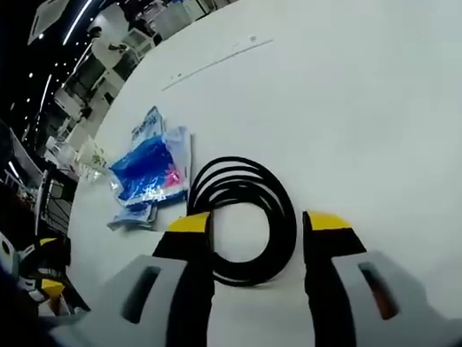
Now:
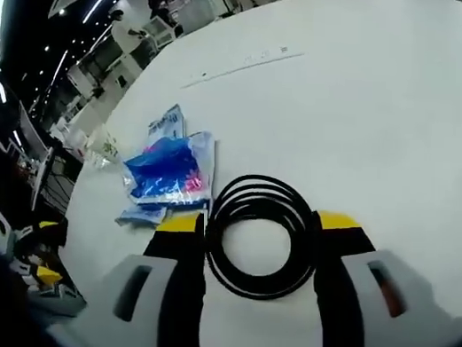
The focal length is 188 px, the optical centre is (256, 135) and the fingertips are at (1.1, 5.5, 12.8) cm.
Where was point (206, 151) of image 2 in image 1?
[182, 145]
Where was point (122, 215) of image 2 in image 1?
[114, 220]
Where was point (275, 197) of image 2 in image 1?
[252, 179]
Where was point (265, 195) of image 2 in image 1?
[242, 178]
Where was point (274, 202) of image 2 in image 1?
[251, 184]
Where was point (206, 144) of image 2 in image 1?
[182, 138]
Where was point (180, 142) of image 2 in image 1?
[156, 138]
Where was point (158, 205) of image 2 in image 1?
[143, 204]
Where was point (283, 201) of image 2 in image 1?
[259, 182]
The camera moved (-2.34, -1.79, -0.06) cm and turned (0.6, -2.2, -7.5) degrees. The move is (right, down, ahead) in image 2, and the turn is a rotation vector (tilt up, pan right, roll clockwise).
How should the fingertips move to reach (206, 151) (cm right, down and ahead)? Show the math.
Same point in image 1: (182, 145)
Lens distortion: too large to triangulate
Depth by eye ≈ 22.6 cm
Right of the camera ≈ -6.3 cm
Down from the camera ≈ 2.1 cm
Offset = (right, down, depth) − fingertips = (-6.3, 2.1, 22.6) − (1.1, 5.5, 12.8) = (-7.4, -3.4, 9.8) cm
Between the fingers? no
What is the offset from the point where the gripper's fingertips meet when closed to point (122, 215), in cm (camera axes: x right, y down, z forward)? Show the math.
Same point in image 1: (114, 220)
Lens distortion: too large to triangulate
Depth by eye ≈ 20.9 cm
Right of the camera ≈ -20.1 cm
Down from the camera ≈ 12.0 cm
Offset = (right, down, depth) − fingertips = (-20.1, 12.0, 20.9) − (1.1, 5.5, 12.8) = (-21.2, 6.5, 8.1) cm
Between the fingers? no
